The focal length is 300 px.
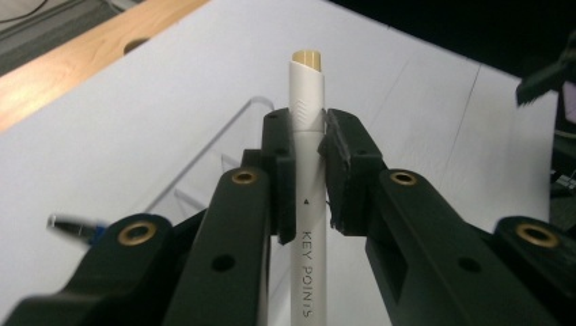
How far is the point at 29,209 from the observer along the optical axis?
245 millimetres

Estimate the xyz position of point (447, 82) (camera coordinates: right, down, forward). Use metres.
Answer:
(0.219, -0.111, 0.402)

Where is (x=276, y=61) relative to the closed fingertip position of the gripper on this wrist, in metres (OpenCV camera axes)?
(-0.020, -0.128, 0.278)

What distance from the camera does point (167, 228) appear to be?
6.1 cm

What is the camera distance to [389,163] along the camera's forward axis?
0.313 meters

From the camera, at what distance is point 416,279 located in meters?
0.054

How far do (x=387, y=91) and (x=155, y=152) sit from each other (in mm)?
285

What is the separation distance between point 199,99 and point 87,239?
0.236m

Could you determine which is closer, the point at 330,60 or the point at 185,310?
the point at 185,310

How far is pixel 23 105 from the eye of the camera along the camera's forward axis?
12.72 inches

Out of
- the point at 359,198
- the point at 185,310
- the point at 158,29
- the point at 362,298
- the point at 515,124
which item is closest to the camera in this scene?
the point at 185,310

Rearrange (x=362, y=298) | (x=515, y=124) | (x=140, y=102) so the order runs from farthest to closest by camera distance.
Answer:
(x=515, y=124) > (x=140, y=102) > (x=362, y=298)

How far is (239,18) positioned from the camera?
0.431 meters

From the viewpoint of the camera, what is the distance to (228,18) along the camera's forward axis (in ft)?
1.404

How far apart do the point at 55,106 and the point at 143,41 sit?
0.508ft

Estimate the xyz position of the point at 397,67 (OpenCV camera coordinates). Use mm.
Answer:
(152, -134, 409)

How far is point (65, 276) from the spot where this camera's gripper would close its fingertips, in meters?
0.226

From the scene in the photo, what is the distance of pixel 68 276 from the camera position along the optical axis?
0.221 m

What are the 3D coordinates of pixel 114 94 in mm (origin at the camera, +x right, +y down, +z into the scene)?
(-191, -76, 323)

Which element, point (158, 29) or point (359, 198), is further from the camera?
point (158, 29)

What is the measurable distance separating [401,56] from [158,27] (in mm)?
354

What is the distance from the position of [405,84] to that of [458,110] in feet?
0.241

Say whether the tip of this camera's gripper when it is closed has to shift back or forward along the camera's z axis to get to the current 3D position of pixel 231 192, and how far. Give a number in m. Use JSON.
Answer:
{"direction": "back", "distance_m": 0.039}

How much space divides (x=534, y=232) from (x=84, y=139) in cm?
34.1

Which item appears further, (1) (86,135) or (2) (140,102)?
(2) (140,102)

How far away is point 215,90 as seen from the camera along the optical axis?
1.128ft

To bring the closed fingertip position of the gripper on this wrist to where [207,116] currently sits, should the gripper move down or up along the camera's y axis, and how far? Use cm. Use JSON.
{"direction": "up", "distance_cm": 4.7}
